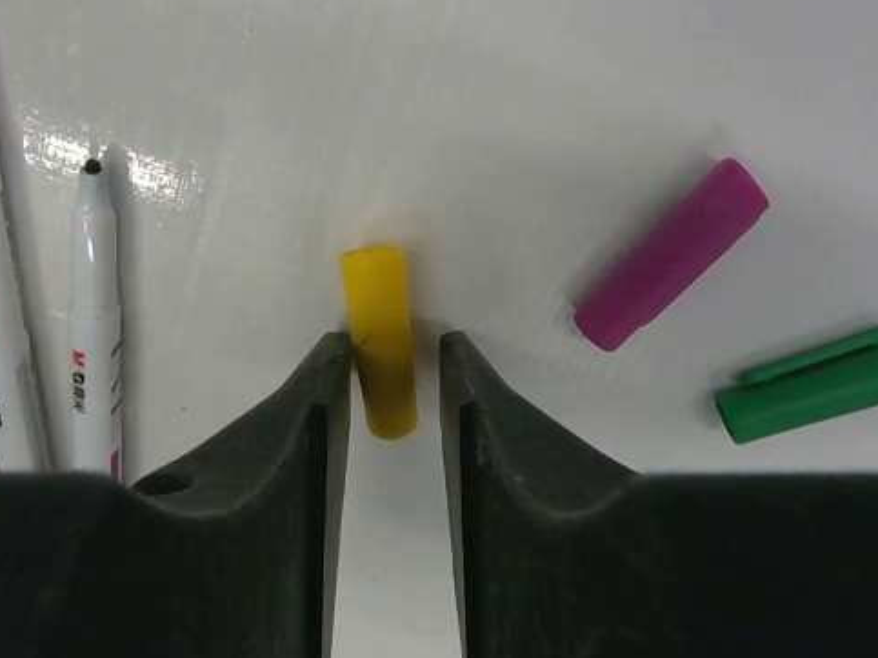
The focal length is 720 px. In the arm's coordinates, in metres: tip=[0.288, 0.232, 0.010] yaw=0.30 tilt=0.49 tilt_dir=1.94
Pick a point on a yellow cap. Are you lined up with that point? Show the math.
Yellow cap: pixel (382, 320)
Where the gripper would land: (393, 347)
Offset right in the picture ≈ -0.002 m
Offset up in the picture ≈ 0.010 m
Picture right, in the arm's axes = (cos(yaw), sin(yaw)) = (cos(0.30), sin(0.30)) = (0.955, 0.296)
Picture up, in the arm's axes = (-sin(yaw), cos(yaw)) = (-0.296, 0.955)
Move = offset right × picture right + offset up × picture up = -0.002 × (0.955, 0.296) + 0.010 × (-0.296, 0.955) = (-0.005, 0.009) m
Goal = tip + move = (0.288, 0.232) + (-0.005, 0.009) = (0.283, 0.241) m
Distance to move = √((-0.005)² + 0.009²) = 0.010 m
Lined up (within 0.02 m)? 0.010 < 0.02, so yes
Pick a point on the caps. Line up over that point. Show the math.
Caps: pixel (671, 255)
Where the gripper would land: (393, 347)
Offset right in the picture ≈ 0.051 m
Offset up in the picture ≈ 0.024 m
Picture right, in the arm's axes = (cos(yaw), sin(yaw)) = (cos(0.30), sin(0.30)) = (0.955, 0.296)
Picture up, in the arm's axes = (-sin(yaw), cos(yaw)) = (-0.296, 0.955)
Move = offset right × picture right + offset up × picture up = 0.051 × (0.955, 0.296) + 0.024 × (-0.296, 0.955) = (0.042, 0.038) m
Goal = tip + move = (0.288, 0.232) + (0.042, 0.038) = (0.330, 0.270) m
Distance to move = √(0.042² + 0.038²) = 0.057 m
Already lined up (within 0.02 m)? 0.057 ≥ 0.02, so no
